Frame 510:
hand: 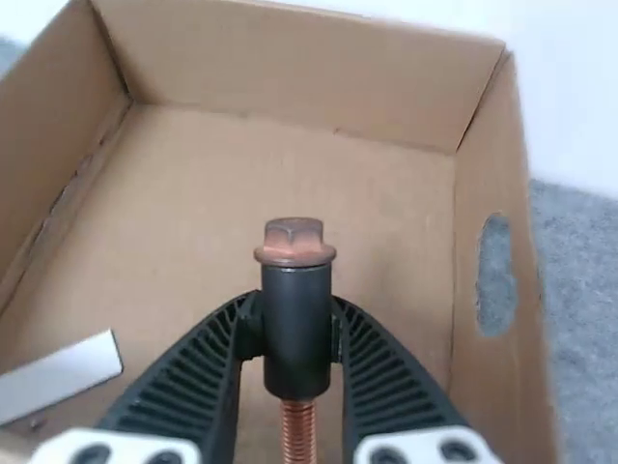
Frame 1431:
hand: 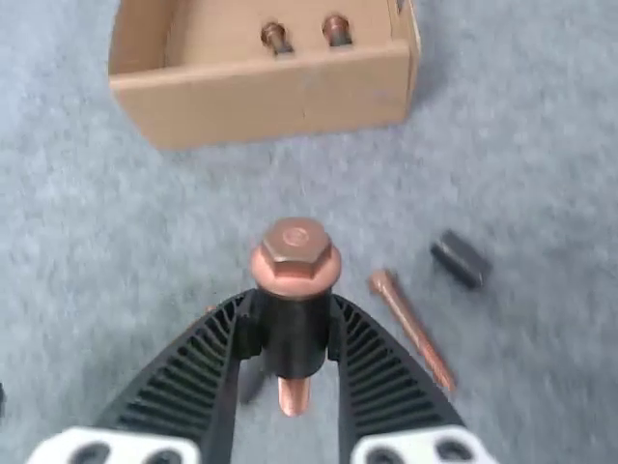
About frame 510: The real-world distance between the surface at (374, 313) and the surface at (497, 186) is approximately 7.3 centimeters.
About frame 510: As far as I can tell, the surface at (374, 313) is 18.9 centimeters from the camera.
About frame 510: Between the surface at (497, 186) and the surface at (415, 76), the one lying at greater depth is the surface at (415, 76).
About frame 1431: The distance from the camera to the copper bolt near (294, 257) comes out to 10.8 centimeters.
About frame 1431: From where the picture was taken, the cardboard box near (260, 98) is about 27.7 centimeters away.
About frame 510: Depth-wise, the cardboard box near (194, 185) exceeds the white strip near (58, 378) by 5.3 centimeters.
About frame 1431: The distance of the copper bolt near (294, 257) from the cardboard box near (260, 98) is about 19.5 centimeters.
